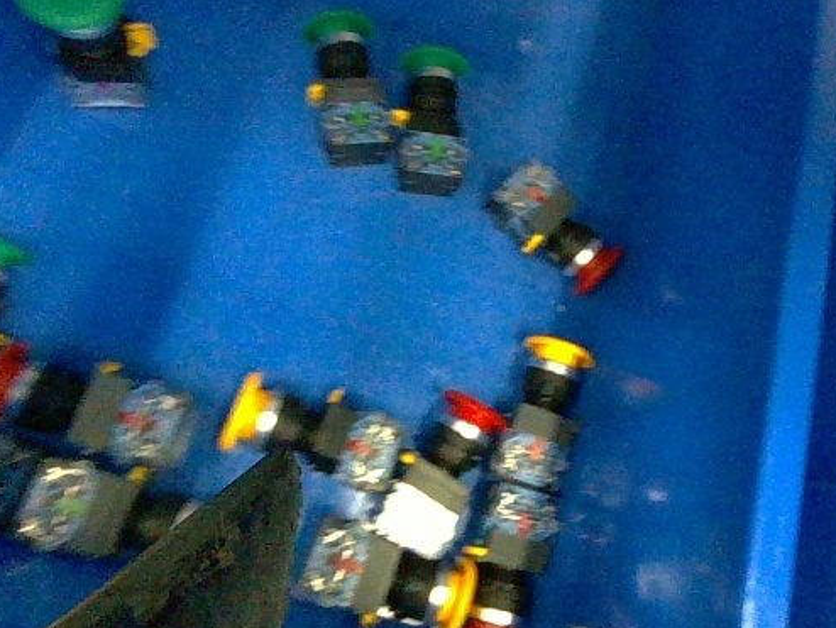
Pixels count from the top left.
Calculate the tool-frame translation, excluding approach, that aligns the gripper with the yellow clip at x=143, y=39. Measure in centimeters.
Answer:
left: 17.8 cm and up: 2.6 cm
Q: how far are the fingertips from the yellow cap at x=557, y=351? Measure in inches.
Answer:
approx. 9.9 in
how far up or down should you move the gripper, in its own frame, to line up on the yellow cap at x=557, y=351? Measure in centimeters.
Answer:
down: 12.0 cm
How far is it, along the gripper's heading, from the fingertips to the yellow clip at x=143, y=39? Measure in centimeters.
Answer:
approx. 25.9 cm
